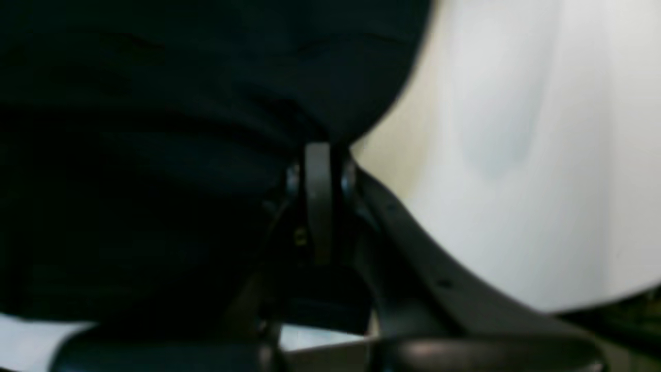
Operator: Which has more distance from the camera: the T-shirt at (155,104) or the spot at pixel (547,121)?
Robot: spot at pixel (547,121)
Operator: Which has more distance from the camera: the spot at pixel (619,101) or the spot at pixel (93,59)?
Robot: spot at pixel (619,101)
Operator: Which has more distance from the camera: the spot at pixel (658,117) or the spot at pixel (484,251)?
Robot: spot at pixel (658,117)
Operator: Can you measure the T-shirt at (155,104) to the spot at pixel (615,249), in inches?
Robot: 12.9
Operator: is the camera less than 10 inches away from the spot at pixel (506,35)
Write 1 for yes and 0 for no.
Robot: 1
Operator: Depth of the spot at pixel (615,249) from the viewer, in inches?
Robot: 8.5
